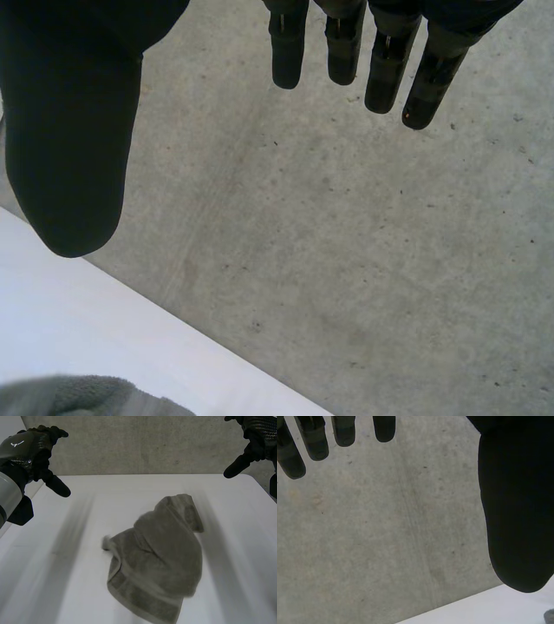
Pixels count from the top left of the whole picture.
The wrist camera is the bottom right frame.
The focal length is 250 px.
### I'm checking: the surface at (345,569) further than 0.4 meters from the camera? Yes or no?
Yes

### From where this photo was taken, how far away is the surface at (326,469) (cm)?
Roughly 67.0 centimeters.

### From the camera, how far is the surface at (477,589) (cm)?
About 80.1 centimeters from the camera.

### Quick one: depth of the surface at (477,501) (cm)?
79.9 centimeters, roughly.

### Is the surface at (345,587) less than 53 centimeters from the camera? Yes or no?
No

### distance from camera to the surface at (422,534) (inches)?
The surface at (422,534) sits about 29.5 inches away.

